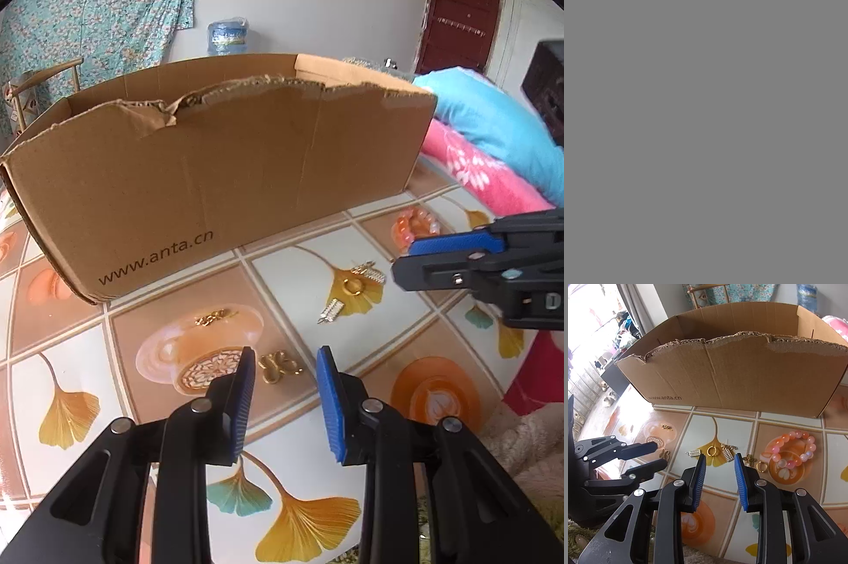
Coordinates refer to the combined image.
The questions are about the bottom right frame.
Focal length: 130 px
As seen in the photo, which lies farther from the camera: the counter at [787, 419] or the cardboard box at [738, 379]?
=> the counter
What's the camera depth reading for the gold clover charm at [750, 459]?
=> approximately 14.5 centimeters
What's the depth of the flat silver charm at [694, 452] in this frame?
=> approximately 17.1 centimeters
How far does the camera sit from the gold clasp at [664, 454]?
=> approximately 18.4 centimeters
